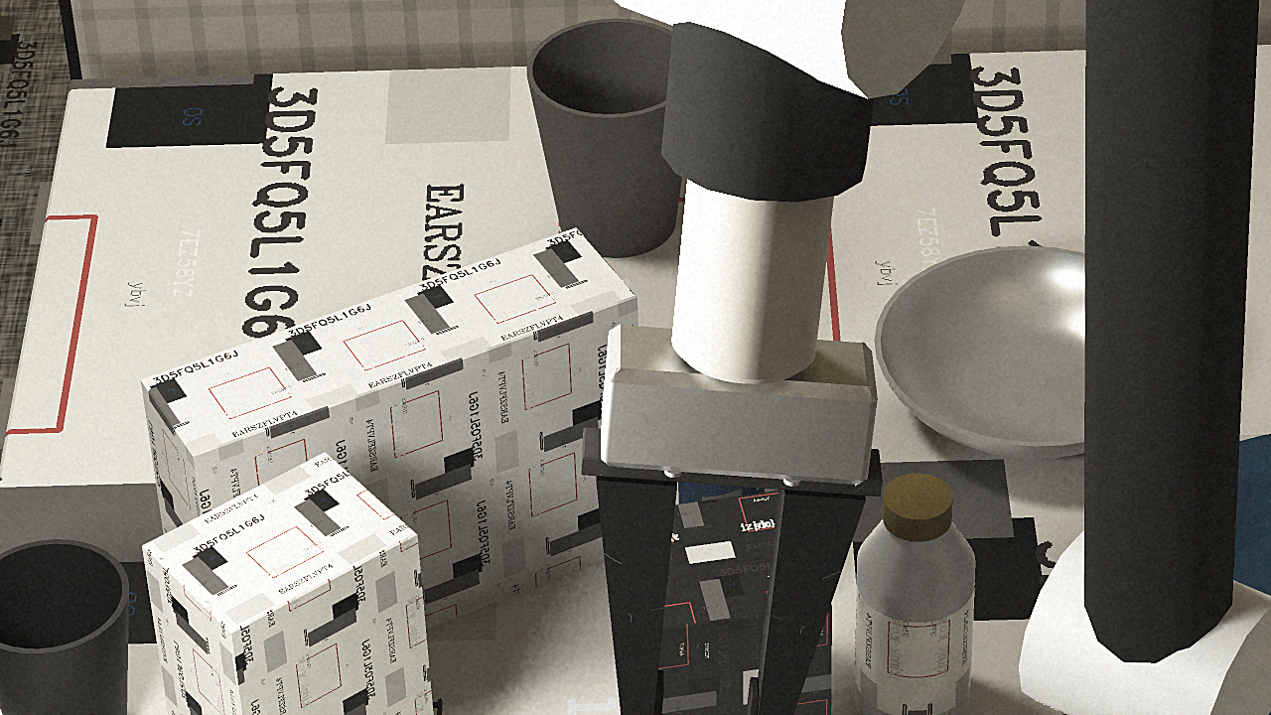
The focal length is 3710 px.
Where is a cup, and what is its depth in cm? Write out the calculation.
Pixel: (607, 132)
Edges: (597, 20), (613, 257)
Size in pixels = √((613 − 597)² + (257 − 20)²) = 238 px
Physical size ≈ 12.3 cm
Distance = focal length × physical size / size in pixels = 3710 × 12.3 / 238 = 191.7 cm
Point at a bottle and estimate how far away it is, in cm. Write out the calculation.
Pixel: (915, 606)
Edges: (856, 593), (973, 595)
Size in pixels = √((973 − 856)² + (595 − 593)²) = 117 px
Physical size ≈ 5.1 cm
Distance = focal length × physical size / size in pixels = 3710 × 5.1 / 117 = 161.7 cm
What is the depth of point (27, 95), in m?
3.421
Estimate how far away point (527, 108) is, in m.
2.040
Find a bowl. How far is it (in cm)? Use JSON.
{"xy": [993, 350], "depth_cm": 186.3}
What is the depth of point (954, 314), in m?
1.869
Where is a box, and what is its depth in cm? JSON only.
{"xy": [422, 416], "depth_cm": 164.5}
